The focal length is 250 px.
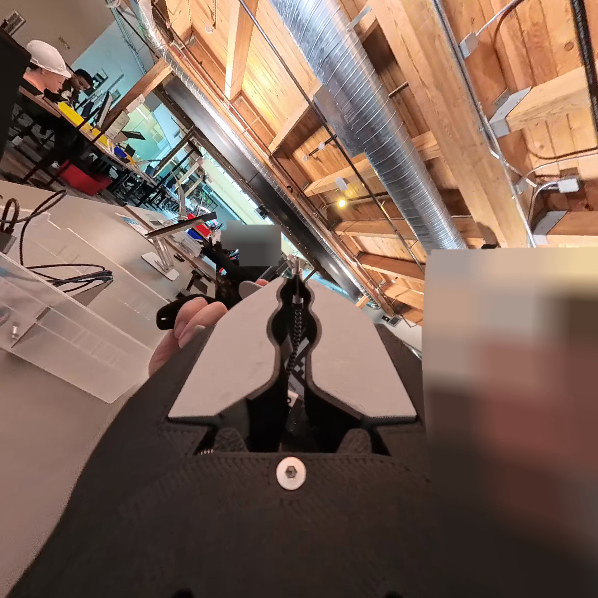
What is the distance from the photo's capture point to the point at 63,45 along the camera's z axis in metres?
4.95

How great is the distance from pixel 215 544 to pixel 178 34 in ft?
23.27

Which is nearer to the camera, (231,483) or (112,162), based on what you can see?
(231,483)

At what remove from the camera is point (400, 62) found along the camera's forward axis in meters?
1.94

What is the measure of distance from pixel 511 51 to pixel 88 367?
3.09 metres

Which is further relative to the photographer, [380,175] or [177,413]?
[380,175]

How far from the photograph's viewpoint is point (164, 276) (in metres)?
1.12

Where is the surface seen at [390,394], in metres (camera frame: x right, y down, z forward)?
(0.025, 0.026, 0.069)

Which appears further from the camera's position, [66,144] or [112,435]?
[66,144]

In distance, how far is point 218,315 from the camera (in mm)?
214

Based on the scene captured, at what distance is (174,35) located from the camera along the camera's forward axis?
4657mm

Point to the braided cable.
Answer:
(297, 326)

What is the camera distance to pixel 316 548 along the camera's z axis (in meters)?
0.04

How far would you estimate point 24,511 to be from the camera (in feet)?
0.69

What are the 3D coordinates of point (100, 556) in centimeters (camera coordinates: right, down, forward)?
(-3.2, 4.1, 4.0)

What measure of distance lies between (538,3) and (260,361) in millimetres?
2895

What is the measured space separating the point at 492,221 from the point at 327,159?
3371mm

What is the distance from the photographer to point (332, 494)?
0.05 meters
